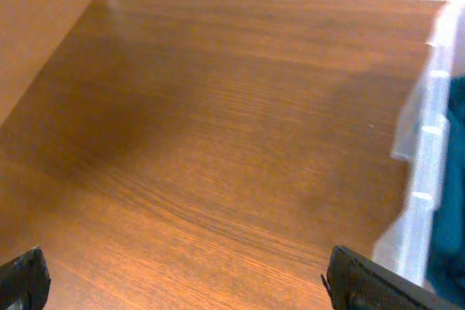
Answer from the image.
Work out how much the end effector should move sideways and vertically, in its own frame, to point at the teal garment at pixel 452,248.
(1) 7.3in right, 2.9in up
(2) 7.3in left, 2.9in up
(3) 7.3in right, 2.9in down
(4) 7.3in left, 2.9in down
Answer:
3
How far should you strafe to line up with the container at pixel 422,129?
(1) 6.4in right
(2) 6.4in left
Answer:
1
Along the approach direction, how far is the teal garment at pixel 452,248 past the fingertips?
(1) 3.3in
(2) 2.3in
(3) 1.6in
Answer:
1
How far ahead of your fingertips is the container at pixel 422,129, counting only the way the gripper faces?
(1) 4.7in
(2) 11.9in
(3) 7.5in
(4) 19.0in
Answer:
1
